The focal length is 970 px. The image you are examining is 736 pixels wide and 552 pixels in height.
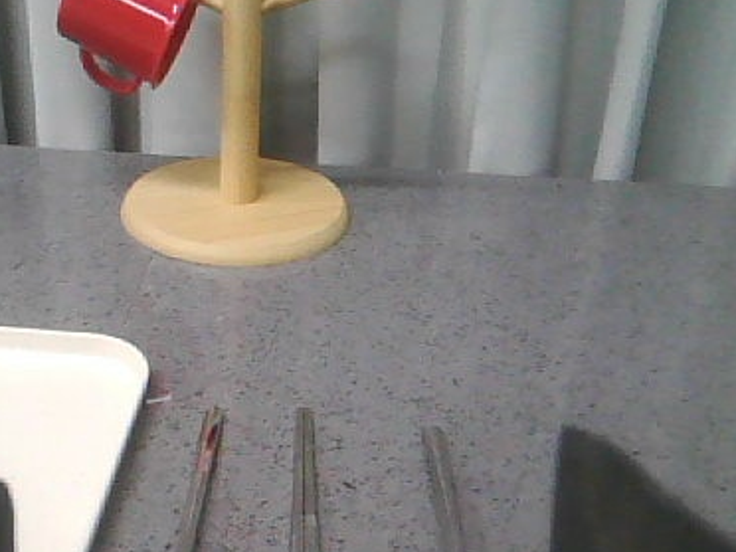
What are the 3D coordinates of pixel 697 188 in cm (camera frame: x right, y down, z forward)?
(23.4, -6.3, 73.0)

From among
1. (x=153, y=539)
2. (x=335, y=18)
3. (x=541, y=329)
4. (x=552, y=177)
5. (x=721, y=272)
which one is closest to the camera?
(x=153, y=539)

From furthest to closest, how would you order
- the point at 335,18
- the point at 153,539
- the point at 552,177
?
the point at 552,177
the point at 335,18
the point at 153,539

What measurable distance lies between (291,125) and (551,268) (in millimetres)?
240

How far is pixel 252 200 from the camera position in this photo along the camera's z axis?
0.63m

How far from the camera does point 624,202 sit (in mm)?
699

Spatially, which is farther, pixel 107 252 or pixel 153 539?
pixel 107 252

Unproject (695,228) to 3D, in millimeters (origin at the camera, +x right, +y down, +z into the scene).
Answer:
(214, -31, 671)

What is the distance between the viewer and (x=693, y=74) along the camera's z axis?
2.353ft

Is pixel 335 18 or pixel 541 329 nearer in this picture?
pixel 541 329

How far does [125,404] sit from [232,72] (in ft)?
0.77

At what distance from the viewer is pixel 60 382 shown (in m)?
0.46

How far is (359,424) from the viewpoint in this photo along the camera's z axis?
1.482 feet

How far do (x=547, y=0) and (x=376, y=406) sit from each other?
0.34 meters

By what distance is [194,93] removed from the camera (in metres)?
0.72

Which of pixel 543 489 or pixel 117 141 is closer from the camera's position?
pixel 543 489

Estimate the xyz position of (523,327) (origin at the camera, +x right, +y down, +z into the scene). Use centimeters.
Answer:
(8.4, 2.8, 54.0)

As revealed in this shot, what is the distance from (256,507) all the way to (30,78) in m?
0.46

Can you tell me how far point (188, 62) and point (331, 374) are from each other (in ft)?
1.08

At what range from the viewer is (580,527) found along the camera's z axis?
111mm

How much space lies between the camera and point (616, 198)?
70.5cm

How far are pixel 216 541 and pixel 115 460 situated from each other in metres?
0.06

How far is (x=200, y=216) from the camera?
601 millimetres
